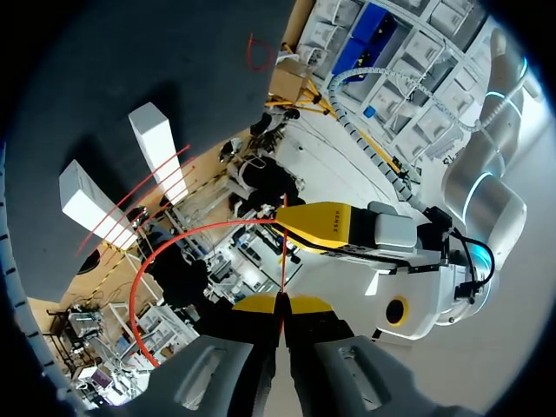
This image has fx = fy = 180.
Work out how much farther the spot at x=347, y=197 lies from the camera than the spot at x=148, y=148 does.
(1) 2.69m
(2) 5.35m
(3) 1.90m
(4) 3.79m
1
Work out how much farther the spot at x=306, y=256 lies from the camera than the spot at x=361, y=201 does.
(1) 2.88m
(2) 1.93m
1
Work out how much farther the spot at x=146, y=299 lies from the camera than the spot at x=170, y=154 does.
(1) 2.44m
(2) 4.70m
1
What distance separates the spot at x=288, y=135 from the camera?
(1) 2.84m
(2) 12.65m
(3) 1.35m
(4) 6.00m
1
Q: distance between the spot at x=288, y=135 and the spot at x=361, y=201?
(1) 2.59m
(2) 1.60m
2
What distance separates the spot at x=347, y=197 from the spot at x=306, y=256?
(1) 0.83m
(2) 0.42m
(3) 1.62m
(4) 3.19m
4
